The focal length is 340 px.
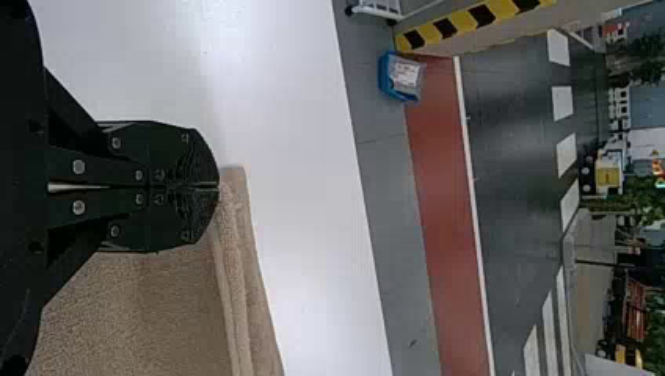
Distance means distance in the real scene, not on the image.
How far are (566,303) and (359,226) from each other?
652.1 centimetres

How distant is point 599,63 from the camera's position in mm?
10700

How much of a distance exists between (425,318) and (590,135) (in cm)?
914.0

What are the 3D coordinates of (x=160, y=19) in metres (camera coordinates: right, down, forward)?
(-0.143, -0.140, 0.281)

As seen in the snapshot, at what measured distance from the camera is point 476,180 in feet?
9.48

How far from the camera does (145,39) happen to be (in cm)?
27.3

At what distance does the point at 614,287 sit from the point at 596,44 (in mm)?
7045

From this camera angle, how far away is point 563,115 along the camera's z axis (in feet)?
20.01

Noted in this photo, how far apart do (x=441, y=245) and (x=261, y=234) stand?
87.67 inches

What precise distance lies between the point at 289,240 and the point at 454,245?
238.4 centimetres

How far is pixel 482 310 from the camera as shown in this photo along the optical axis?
2.90 meters

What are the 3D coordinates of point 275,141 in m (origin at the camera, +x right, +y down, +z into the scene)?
(-0.060, -0.047, 0.356)

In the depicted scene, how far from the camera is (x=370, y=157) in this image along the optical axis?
1.79 meters

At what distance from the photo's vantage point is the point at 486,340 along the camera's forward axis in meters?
2.98

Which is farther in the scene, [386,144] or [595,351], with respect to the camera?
[595,351]

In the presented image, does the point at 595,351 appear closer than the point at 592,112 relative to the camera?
Yes

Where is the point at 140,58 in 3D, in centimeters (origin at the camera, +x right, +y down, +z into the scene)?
(-15.4, -10.3, 27.0)

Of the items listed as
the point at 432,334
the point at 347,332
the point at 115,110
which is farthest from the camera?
the point at 432,334

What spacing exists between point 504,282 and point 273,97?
3.65 metres

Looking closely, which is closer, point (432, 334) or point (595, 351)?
point (432, 334)

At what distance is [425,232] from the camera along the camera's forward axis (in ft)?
7.22

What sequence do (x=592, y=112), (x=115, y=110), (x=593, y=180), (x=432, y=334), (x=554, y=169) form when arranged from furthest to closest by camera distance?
(x=592, y=112) → (x=593, y=180) → (x=554, y=169) → (x=432, y=334) → (x=115, y=110)

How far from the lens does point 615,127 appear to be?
456.28 inches
